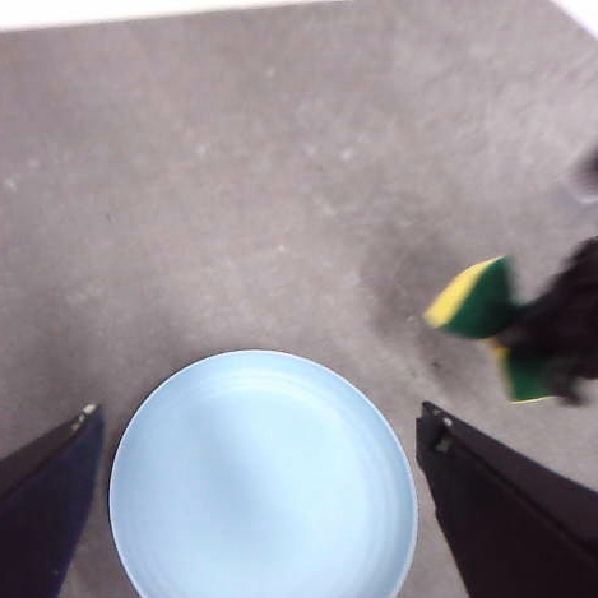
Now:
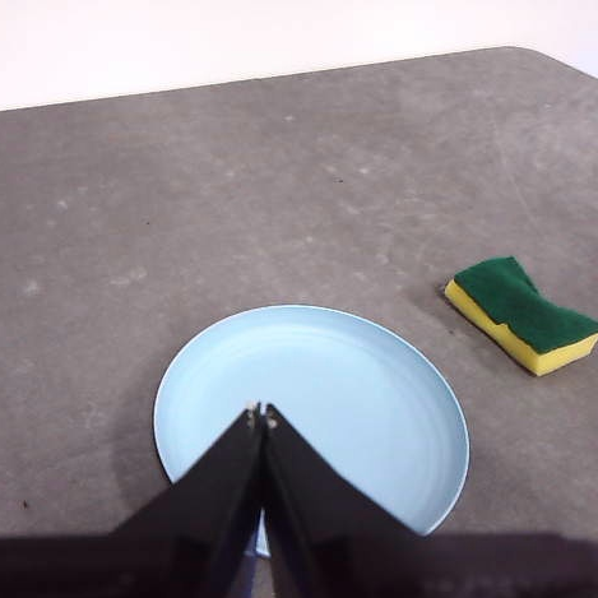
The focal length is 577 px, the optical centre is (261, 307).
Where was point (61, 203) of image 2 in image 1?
[10, 183]
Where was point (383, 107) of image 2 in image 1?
[373, 64]
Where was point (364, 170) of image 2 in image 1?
[345, 154]
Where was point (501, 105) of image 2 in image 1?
[498, 70]
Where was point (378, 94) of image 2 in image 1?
[369, 44]
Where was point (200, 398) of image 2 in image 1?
[158, 455]
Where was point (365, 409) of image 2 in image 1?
[321, 471]
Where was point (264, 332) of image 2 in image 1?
[227, 376]
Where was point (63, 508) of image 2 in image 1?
hidden
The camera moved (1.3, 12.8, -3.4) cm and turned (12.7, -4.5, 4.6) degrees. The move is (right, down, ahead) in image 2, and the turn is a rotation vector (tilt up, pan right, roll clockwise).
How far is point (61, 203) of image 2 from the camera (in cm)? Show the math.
In image 1: (10, 183)
Lens distortion: small
Corrected for the turn = (10, 183) rotated by (-12.7, 4.5, -4.6) degrees = (63, 332)
Shift in y = 332 − 203 = 129 px
Pixels from centre = 332 − 307 = 25 px
Depth = (focal length × move down − pixels from centre × move ahead) / shift = (577 × 12.8 − 25 × (-3.4)) / 129 = (7385.6 − (-85)) / 129 = 7470.6 / 129 = 57.9 cm
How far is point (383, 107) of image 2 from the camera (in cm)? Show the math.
In image 1: (373, 64)
Lens distortion: small
Corrected for the turn = (373, 64) rotated by (-12.7, 4.5, -4.6) degrees = (398, 192)
Shift in y = 192 − 107 = 85 px
Pixels from centre = 192 − 307 = -115 px
Depth = (focal length × move down − pixels from centre × move ahead) / shift = (577 × 12.8 − (-115) × (-3.4)) / 85 = (7385.6 − 391) / 85 = 6994.6 / 85 = 82.3 cm
